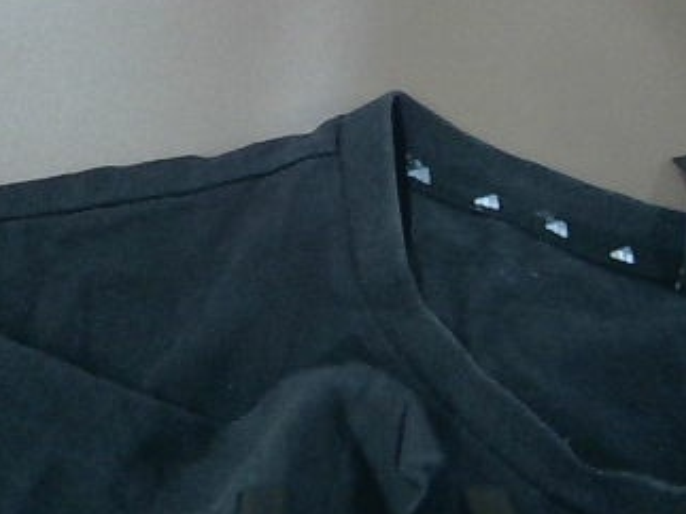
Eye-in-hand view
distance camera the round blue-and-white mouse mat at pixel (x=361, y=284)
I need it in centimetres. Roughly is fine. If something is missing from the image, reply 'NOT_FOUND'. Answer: NOT_FOUND
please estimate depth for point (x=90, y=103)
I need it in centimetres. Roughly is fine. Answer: Point (x=90, y=103) sits about 28 cm away.
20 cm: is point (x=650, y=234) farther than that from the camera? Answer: Yes.
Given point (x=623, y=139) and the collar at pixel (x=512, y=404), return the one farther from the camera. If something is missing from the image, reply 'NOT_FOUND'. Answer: Point (x=623, y=139) sits farther back.
